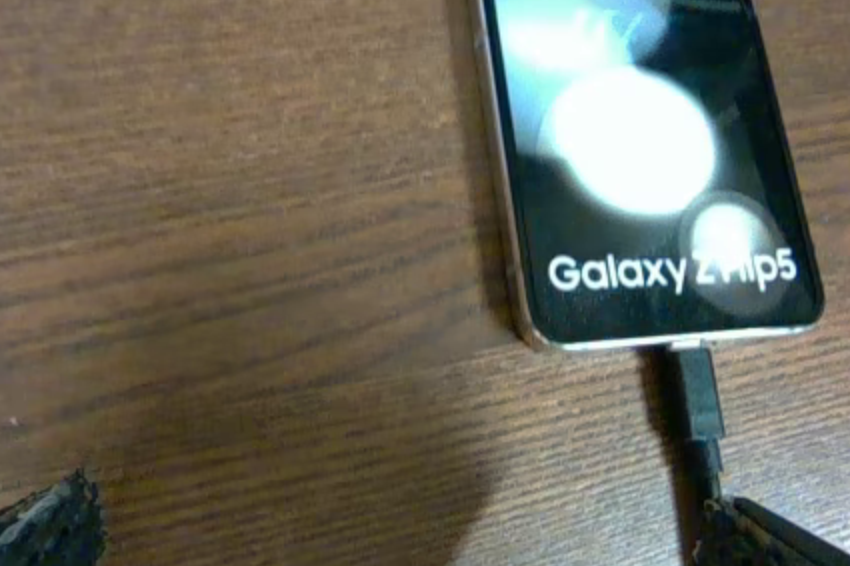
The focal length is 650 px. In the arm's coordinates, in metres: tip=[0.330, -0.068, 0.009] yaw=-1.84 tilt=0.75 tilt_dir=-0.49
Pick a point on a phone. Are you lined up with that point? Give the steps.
Phone: pixel (659, 243)
Spot straight below the gripper: (382, 519)
Error right in the picture ≈ 0.056 m
Error up in the picture ≈ 0.056 m
Picture right, in the arm's axes = (cos(yaw), sin(yaw)) = (cos(-1.84), sin(-1.84)) = (-0.266, -0.964)
Picture up, in the arm's axes = (-sin(yaw), cos(yaw)) = (0.964, -0.266)
Move = error right · picture right + error up · picture up = 0.056 · (-0.266, -0.964) + 0.056 · (0.964, -0.266) = (0.039, -0.069) m
Goal = tip + move = (0.330, -0.068) + (0.039, -0.069) = (0.369, -0.137) m
Distance to move = √(0.039² + (-0.069)²) = 0.079 m
Lined up (within 0.02 m)? 0.079 ≥ 0.02, so no
